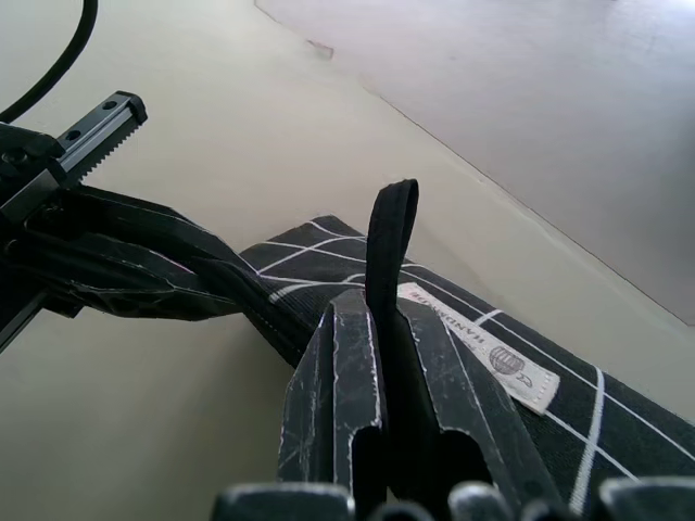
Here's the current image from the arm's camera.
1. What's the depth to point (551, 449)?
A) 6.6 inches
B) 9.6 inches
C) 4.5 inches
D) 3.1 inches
C) 4.5 inches
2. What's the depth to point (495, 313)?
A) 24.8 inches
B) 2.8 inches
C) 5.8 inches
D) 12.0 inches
C) 5.8 inches
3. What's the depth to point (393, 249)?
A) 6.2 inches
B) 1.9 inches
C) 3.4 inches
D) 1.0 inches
C) 3.4 inches
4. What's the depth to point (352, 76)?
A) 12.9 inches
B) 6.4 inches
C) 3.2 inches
A) 12.9 inches
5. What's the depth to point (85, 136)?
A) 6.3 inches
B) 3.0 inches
A) 6.3 inches
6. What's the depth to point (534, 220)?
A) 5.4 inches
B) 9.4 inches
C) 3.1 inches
B) 9.4 inches
